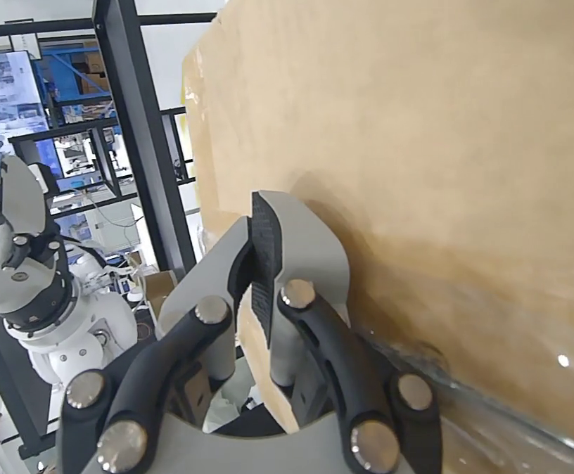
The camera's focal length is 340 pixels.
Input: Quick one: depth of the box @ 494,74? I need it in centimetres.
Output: 5.0 centimetres
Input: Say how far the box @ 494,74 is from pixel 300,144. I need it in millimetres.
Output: 61 millimetres
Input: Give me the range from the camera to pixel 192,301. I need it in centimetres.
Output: 8.9 centimetres
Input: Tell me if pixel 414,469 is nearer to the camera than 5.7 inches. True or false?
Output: true
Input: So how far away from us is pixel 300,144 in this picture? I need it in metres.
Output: 0.104 metres
